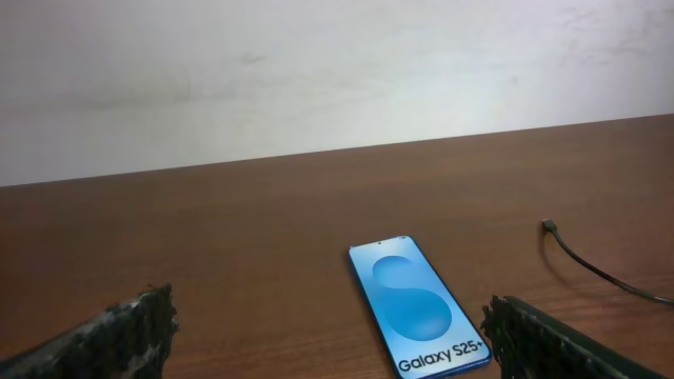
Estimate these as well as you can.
Does the TCP fall short of the phone @ 436,345 after 20 cm along its heading? Nope
Should the TCP slide left or right to align with the phone @ 436,345? For the phone @ 436,345, it's right.
